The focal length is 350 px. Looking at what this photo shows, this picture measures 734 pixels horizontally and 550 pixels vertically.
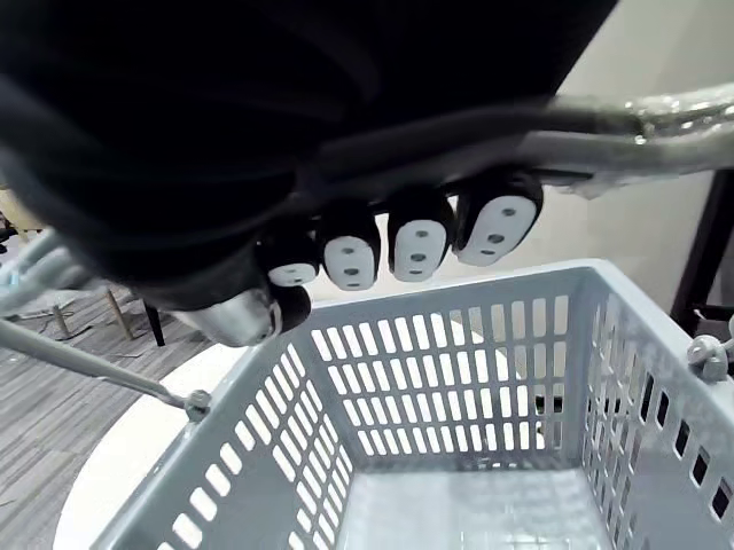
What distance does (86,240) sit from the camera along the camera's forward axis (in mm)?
57

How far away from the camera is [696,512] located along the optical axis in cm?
12.2

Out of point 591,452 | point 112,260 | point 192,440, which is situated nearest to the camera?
point 112,260

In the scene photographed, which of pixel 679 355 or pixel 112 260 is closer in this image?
pixel 112 260

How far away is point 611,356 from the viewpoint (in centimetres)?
21.0

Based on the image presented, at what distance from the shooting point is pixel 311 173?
0.07m

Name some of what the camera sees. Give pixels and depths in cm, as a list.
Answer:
- handle (642, 127): 6.7 cm
- slotted wall (459, 379): 29.4 cm

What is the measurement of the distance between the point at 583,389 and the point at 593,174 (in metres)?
0.26

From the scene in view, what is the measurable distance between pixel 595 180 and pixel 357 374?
10.34 inches

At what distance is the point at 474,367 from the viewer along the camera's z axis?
0.924 ft

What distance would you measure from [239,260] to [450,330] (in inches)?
8.94

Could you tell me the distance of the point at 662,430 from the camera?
0.15 metres

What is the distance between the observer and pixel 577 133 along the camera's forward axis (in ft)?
0.22

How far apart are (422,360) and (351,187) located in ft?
0.80

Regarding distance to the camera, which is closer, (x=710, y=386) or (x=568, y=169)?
(x=568, y=169)

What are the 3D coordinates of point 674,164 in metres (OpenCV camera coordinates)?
(0.064, -0.025, 0.069)

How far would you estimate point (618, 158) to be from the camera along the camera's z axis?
0.07 meters

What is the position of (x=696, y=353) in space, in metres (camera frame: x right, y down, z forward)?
(0.124, 0.024, 0.125)
